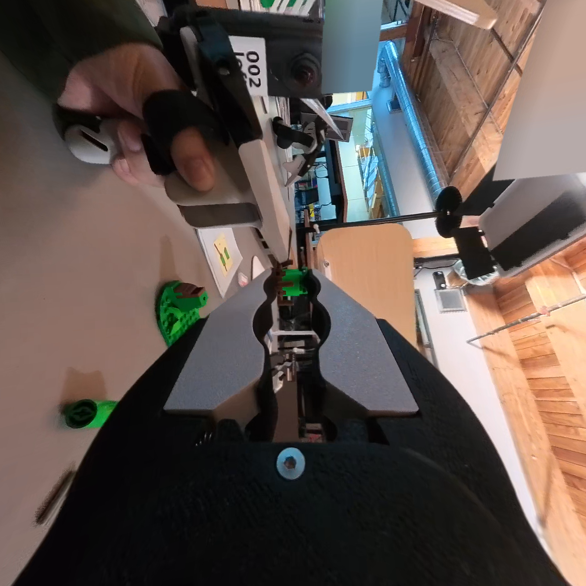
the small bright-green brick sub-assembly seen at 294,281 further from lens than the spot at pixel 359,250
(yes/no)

No.

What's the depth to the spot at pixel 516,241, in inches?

Approximately 24.5 inches.

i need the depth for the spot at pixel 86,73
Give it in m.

Around 0.125 metres.

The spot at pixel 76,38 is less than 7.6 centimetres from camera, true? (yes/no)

No.

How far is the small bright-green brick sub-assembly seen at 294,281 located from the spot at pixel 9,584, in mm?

approx 194 millimetres

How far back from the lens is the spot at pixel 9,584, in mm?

The camera is 113 millimetres from the spot at pixel 9,584.

